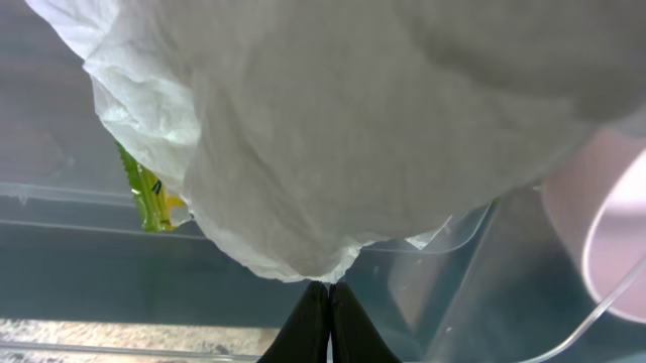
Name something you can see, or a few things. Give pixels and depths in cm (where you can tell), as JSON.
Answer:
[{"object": "yellow-green wrapper", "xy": [149, 192], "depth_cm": 10.5}, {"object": "crumpled white napkin", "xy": [384, 120]}]

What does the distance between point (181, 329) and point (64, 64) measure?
0.492 ft

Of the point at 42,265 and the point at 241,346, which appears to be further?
the point at 241,346

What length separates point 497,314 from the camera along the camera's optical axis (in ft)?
0.671

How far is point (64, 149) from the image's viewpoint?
135 mm

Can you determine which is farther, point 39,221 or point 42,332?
point 42,332

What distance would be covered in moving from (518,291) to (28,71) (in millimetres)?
260

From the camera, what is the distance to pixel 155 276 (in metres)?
0.172

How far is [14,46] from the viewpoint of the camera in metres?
0.115

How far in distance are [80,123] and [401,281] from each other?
0.171 meters

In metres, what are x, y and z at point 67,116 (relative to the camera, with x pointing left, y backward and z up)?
(0.103, -0.128, 0.026)

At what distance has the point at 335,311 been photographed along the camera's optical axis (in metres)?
0.075

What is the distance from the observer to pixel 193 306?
0.184m

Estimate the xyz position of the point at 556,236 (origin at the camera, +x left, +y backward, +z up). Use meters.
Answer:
(-0.124, -0.174, -0.029)

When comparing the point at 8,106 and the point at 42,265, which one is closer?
the point at 8,106

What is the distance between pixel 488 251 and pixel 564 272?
0.055m

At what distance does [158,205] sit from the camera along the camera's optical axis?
0.106 metres

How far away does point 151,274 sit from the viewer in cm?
17.1
